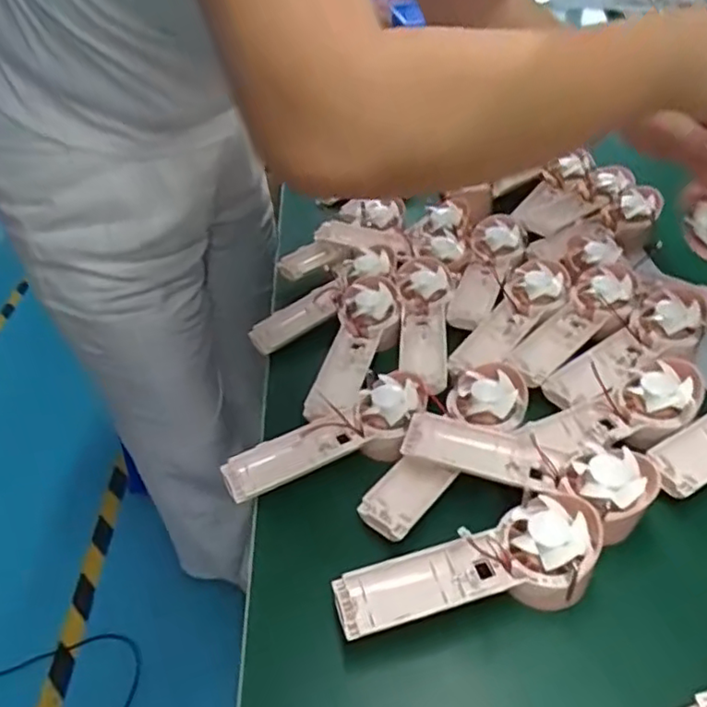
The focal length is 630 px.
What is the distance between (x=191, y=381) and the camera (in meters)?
0.793

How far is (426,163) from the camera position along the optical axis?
1.131 feet

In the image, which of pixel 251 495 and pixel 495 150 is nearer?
pixel 495 150

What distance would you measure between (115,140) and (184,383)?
0.305 metres

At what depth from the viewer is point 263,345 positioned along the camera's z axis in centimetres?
63.5

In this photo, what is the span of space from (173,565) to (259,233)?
679 mm

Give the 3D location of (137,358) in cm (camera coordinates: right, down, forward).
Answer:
(-26.4, 0.6, 76.6)

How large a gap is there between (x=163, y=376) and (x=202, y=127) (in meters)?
0.302

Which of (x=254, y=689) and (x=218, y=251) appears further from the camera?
(x=218, y=251)

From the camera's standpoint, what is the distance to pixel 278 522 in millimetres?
478

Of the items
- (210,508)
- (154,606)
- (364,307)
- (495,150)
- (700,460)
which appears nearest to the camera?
(495,150)

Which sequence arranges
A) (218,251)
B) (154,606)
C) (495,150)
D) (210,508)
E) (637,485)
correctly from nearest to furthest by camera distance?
(495,150) → (637,485) → (218,251) → (210,508) → (154,606)

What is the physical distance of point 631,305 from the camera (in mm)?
596

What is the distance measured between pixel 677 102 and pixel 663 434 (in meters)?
0.244

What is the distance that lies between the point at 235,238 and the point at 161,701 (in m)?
0.834

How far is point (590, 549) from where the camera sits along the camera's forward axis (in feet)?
1.323

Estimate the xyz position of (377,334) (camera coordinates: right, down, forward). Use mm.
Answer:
(23, -18, 612)

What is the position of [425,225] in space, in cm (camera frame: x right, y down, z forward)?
(8.6, -15.3, 75.0)

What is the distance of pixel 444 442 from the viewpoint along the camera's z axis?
484 millimetres

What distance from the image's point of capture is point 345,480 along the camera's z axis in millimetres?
492

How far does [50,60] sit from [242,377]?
16.54 inches

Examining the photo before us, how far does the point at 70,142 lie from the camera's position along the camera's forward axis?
608mm
